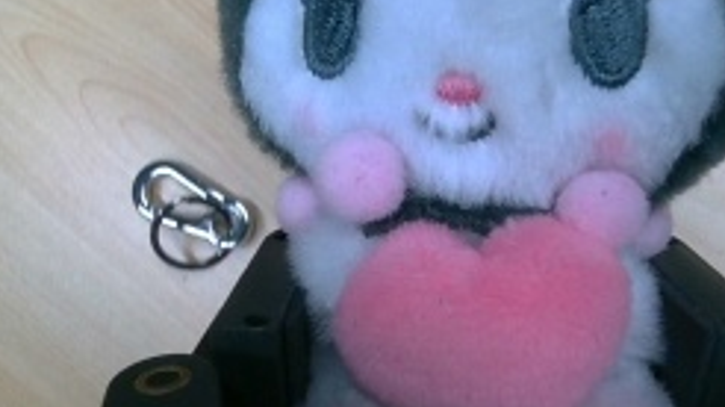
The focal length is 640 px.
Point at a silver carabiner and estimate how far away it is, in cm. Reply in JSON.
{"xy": [219, 225], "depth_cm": 24.2}
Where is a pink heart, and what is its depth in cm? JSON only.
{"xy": [478, 328], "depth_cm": 7.3}
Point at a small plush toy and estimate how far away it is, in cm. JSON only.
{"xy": [464, 258], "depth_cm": 7.6}
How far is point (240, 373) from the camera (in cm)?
7.7
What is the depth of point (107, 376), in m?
0.248
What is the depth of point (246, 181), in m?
0.243
